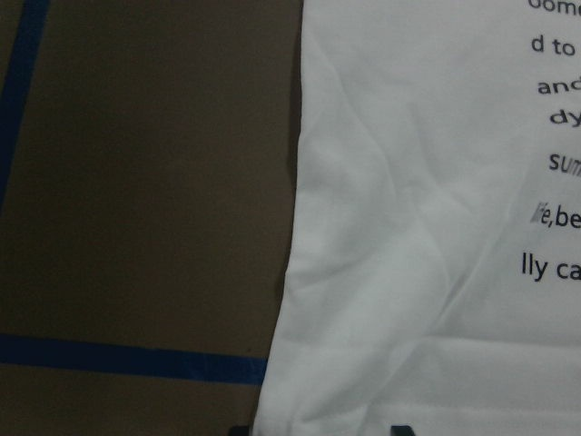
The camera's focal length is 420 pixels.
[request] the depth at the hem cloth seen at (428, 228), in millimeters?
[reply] approximately 168 mm
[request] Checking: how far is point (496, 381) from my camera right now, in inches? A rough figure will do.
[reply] approximately 6 in
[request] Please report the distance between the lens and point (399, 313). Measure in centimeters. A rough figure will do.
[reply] approximately 16 cm
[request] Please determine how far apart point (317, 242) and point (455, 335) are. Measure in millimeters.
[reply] approximately 65 mm
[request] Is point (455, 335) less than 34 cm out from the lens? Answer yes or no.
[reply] yes
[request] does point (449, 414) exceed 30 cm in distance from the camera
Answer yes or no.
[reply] no
